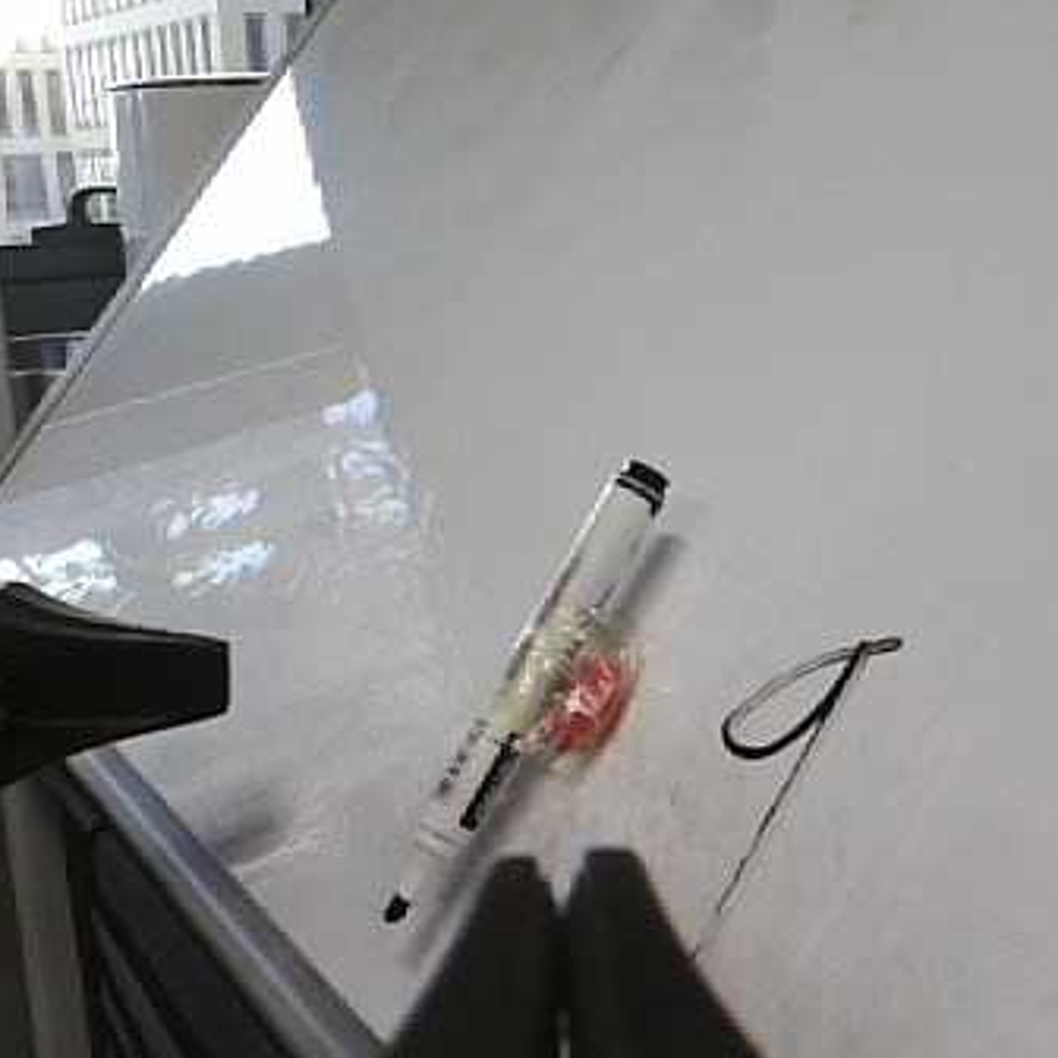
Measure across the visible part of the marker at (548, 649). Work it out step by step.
Physical size ≈ 13.6 cm
Endpoints: (399, 921), (650, 466)
Apparent size = √((650 - 399)² + (921 - 466)²) = 520 px
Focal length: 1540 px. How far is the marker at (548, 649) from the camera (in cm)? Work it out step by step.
Depth = focal length · physical size / apparent size = 1540 · 13.6 / 520 = 40.3 cm
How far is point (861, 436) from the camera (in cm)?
38.9
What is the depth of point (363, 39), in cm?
83.3
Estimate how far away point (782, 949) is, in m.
0.326
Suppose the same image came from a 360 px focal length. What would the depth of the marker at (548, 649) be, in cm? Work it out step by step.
Depth = focal length · physical size / apparent size = 360 · 13.6 / 520 = 9.4 cm
